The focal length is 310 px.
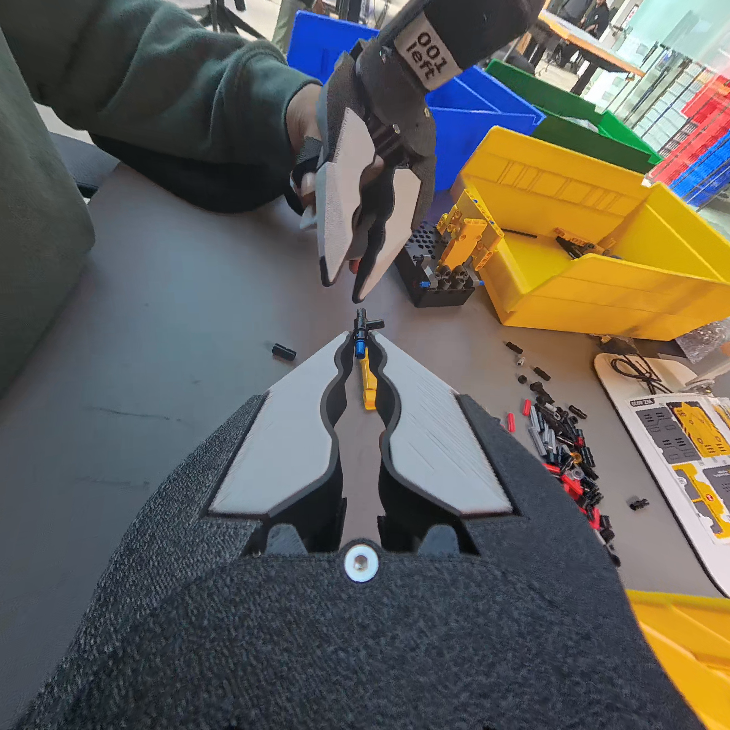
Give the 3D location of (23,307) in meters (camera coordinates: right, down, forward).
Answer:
(-0.188, -0.032, 0.169)

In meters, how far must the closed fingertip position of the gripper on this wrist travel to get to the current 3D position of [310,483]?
0.09

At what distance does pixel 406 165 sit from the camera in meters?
0.21

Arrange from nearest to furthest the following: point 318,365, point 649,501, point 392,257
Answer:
point 318,365, point 392,257, point 649,501

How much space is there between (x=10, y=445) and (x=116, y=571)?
167 mm

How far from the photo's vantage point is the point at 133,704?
0.125ft

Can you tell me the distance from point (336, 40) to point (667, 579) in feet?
2.12

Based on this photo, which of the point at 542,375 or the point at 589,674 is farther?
the point at 542,375

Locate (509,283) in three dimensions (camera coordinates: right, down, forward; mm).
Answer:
(135, -77, 286)

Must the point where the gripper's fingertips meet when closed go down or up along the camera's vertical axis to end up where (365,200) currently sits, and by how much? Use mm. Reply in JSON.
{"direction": "up", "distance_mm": 107}

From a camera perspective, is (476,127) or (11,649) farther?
(476,127)

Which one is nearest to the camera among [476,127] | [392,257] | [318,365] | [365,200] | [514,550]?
[514,550]

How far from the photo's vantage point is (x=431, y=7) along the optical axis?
0.16 m

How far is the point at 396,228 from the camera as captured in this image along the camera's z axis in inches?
7.67

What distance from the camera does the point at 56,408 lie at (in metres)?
0.17

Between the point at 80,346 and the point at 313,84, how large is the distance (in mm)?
260

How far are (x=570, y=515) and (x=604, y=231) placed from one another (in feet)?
1.86

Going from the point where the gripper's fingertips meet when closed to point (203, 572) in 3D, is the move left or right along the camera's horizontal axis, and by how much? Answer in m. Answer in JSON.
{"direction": "left", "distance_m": 0.028}

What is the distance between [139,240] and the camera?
0.801ft

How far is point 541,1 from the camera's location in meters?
0.15

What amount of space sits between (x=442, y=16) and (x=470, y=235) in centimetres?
12.9

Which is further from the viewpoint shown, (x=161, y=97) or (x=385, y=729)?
(x=161, y=97)

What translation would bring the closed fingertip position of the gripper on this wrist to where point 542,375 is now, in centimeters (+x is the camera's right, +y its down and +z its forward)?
(16.9, 2.4, 13.8)

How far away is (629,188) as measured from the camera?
1.371 feet

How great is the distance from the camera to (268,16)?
2561 millimetres

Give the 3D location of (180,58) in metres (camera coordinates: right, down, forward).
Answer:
(-0.153, -0.255, 0.255)

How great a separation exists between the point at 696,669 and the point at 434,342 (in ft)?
0.77
